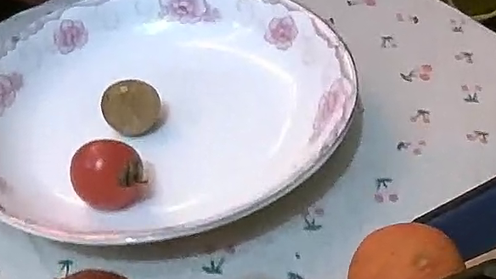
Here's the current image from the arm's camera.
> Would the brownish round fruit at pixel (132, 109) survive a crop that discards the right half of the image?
yes
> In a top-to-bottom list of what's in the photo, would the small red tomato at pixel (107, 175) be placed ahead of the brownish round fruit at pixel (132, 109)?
no
